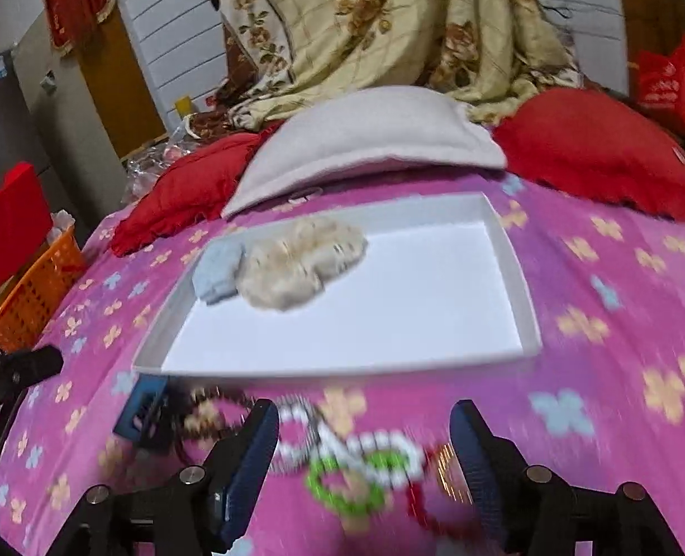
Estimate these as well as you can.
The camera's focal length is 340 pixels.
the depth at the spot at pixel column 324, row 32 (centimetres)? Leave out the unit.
82.1
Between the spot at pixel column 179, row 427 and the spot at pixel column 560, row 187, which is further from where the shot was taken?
spot at pixel column 560, row 187
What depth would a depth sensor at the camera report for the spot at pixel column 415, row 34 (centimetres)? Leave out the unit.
70.1
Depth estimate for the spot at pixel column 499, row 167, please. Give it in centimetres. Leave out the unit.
40.1
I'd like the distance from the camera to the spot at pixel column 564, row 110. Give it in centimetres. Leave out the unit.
39.4
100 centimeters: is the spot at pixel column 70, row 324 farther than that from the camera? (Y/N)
N
